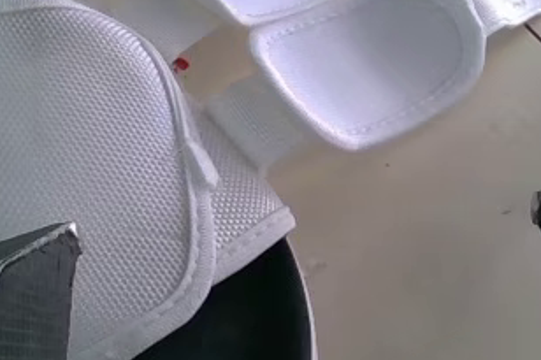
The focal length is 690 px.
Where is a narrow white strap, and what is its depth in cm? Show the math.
Pixel: (252, 115)
Edge pixels: (229, 86), (284, 155)
Size in pixels = √((284 − 229)² + (155 − 86)²) = 88 px
Physical size ≈ 2.6 cm
Depth = focal length × physical size ÷ size in pixels = 690 × 2.6 ÷ 88 = 20.4 cm
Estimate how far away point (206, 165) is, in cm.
16.6
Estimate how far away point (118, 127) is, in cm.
16.9
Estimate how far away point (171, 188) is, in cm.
16.3
